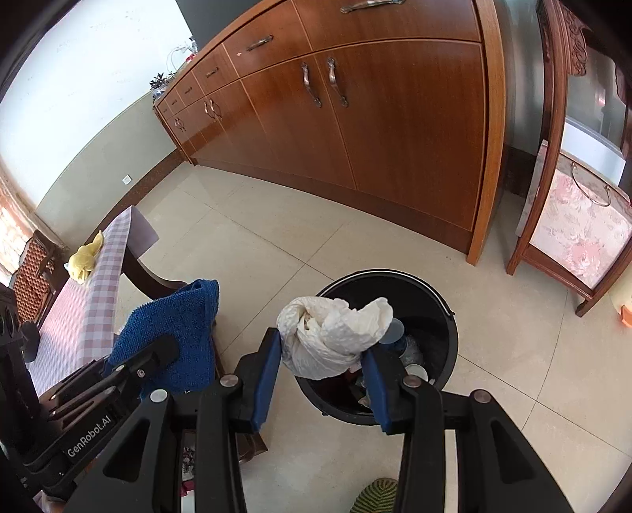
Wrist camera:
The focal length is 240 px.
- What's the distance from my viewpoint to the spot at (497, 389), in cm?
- ~39.0 centimeters
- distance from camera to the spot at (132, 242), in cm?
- ~50.5 centimeters
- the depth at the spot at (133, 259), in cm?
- ~48.3 centimeters
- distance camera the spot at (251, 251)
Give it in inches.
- ~35.3 inches
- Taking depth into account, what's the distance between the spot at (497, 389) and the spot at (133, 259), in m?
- ~0.929 meters
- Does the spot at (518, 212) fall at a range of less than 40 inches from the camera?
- yes
